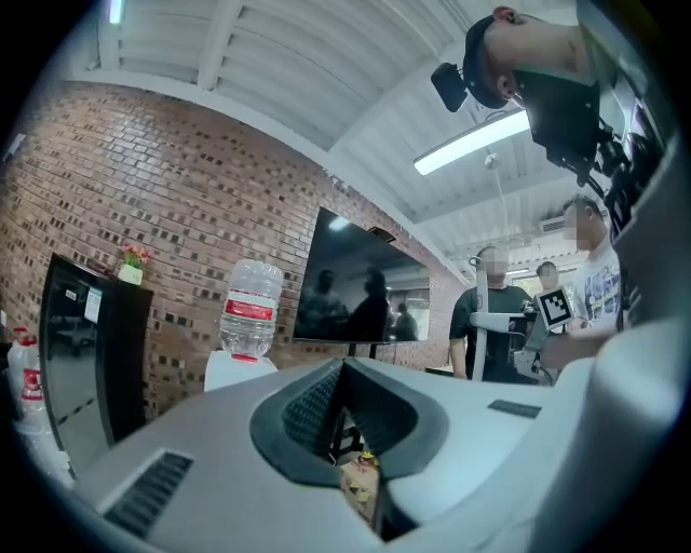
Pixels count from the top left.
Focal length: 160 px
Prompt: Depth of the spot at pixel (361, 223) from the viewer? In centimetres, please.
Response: 172

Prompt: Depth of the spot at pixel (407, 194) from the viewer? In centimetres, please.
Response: 230

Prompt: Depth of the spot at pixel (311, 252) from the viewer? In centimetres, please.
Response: 82

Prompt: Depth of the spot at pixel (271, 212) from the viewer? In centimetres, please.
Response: 111

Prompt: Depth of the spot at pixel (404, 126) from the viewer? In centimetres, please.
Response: 132

